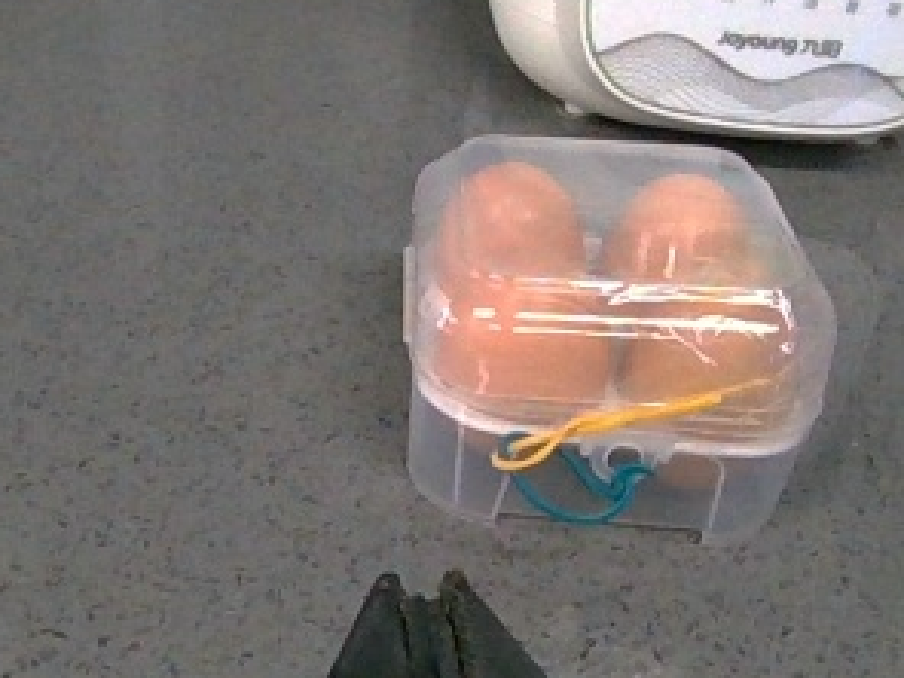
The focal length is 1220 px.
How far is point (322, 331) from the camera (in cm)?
38.0
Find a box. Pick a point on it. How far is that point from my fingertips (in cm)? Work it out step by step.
Where the fingertips would meet: at (398, 621), depth ≈ 10.2 cm
Box: at (615, 300), depth ≈ 28.7 cm
Ahead = object depth - fingertip depth = 28.7 - 10.2 = 18.5 cm
Right of the fingertips ≈ 6.7 cm
Down from the fingertips ≈ -3.6 cm
Distance = sqrt(ahead^2 + right^2 + down^2) = sqrt(18.5^2 + 6.7^2 + (-3.6)^2) = 20.0 cm
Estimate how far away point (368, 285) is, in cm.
40.5
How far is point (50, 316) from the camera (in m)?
0.380
